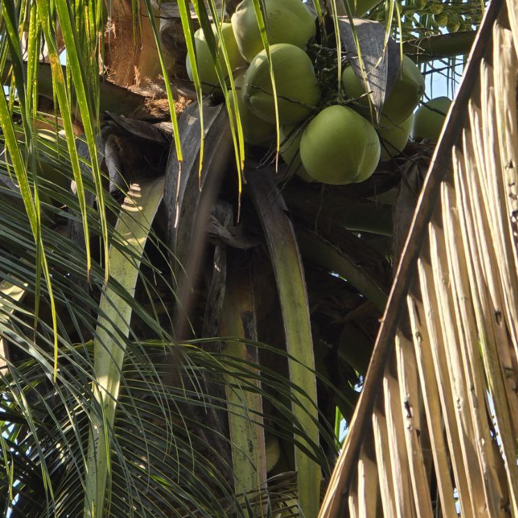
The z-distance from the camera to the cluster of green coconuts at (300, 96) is 4.02 meters.
